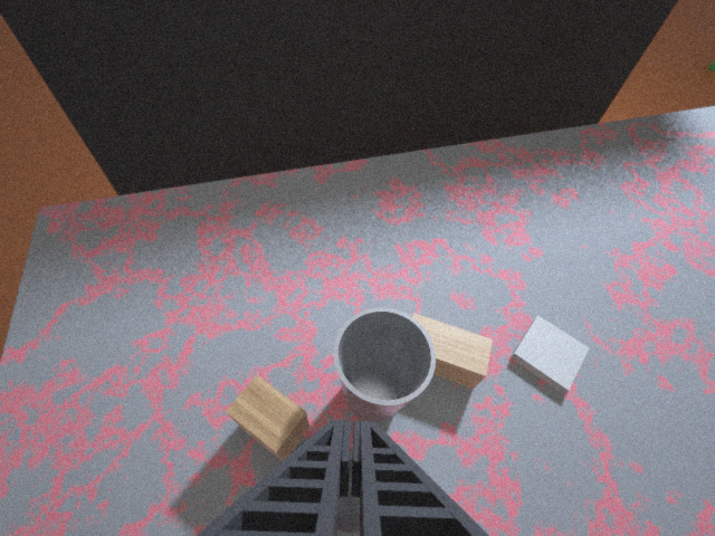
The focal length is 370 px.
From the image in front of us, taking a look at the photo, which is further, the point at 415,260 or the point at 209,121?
the point at 209,121

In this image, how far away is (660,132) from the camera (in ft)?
1.837

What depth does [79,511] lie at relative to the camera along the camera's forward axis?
0.837 feet

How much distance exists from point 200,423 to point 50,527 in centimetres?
10.7

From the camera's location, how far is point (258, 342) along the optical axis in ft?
1.092

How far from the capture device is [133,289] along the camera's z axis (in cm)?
35.7

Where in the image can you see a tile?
(550,354)

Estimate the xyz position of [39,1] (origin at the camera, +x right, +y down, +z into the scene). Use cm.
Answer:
(-37.5, -31.4, 43.6)

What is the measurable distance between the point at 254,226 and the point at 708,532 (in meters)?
0.462

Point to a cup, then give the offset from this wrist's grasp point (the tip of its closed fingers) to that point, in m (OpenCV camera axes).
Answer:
[382, 362], offset (0.023, 0.023, 0.186)

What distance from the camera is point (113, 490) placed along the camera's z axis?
263 millimetres

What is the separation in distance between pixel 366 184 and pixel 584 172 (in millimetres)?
296

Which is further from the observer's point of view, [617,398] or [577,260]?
[577,260]

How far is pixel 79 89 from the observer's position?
1.708 ft

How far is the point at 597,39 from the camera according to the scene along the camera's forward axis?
70.0 centimetres

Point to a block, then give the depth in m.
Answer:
[269, 418], 0.253 m

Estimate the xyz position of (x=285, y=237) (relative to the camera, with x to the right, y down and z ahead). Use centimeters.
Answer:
(-7.9, -3.4, 40.4)

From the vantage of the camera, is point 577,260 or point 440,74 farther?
point 440,74

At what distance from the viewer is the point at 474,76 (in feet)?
2.254

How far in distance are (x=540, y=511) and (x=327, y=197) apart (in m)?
0.357
